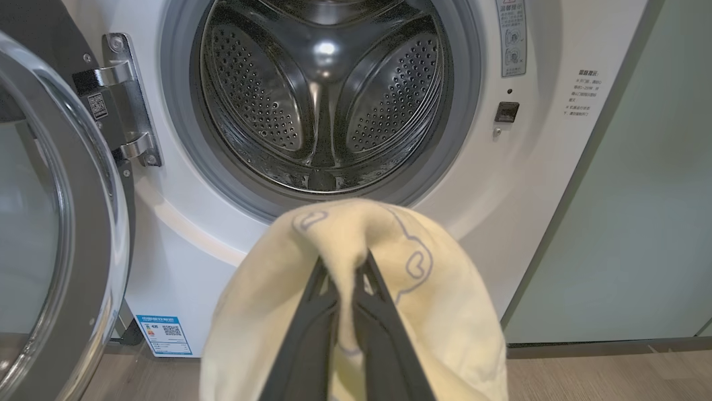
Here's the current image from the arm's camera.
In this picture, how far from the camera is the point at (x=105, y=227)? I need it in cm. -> 23.9 cm
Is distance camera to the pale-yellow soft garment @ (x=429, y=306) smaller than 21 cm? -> yes
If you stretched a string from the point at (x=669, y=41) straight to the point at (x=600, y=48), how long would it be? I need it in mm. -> 73 mm
